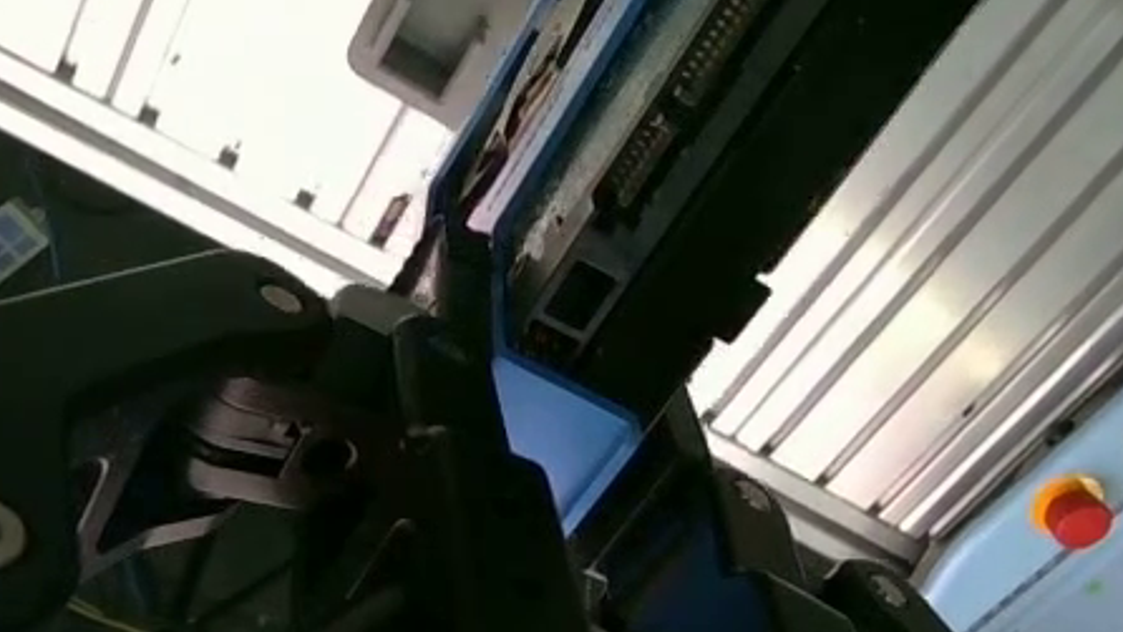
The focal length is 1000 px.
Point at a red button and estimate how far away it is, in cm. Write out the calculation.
Location: (1076, 517)
Opposite edges: (1055, 497), (1098, 540)
Apparent size = √((1098 − 1055)² + (540 − 497)²) = 61 px
Real size ≈ 3.0 cm
Depth = focal length × real size / apparent size = 1000 × 3.0 / 61 = 49.2 cm
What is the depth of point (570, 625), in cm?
8.0
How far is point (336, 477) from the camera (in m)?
0.111
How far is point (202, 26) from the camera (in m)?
0.440
